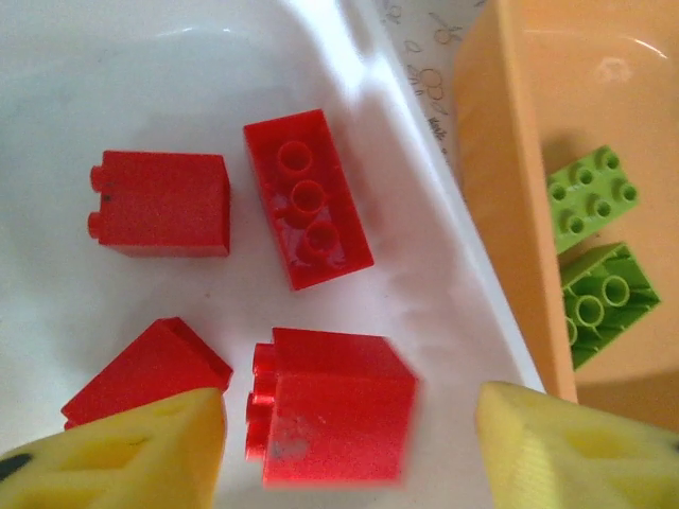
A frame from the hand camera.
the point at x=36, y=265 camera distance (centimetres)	15.2
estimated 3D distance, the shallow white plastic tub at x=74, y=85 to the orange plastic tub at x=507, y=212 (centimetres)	17.2
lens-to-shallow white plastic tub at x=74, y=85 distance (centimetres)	16.1
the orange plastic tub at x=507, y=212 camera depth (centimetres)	14.4
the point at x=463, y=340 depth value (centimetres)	13.7
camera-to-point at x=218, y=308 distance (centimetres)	16.4
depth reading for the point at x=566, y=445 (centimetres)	6.5
